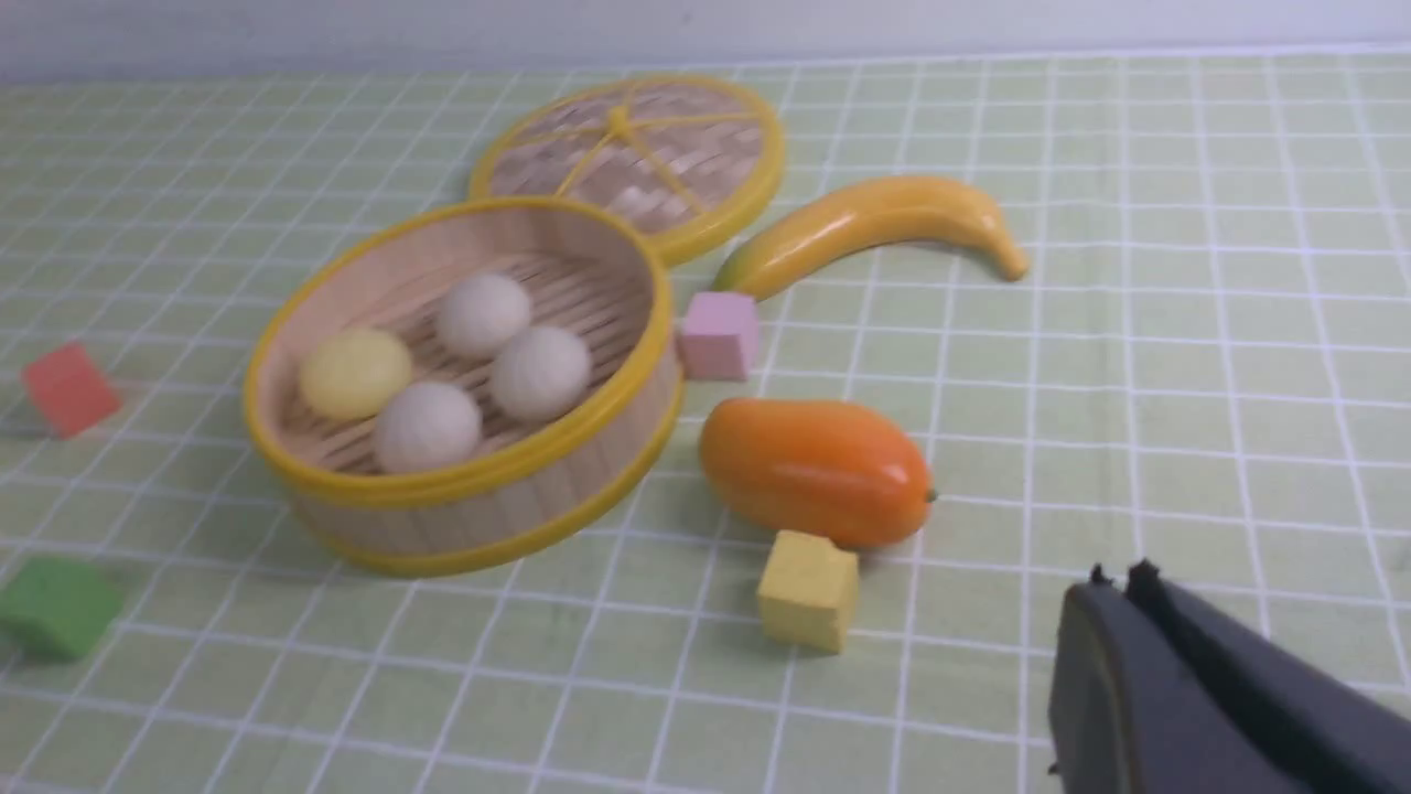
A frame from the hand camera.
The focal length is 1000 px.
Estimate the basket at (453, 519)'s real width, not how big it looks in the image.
20.6 centimeters

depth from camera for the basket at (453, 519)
46.3 centimeters

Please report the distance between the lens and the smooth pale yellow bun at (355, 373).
52.1 centimeters

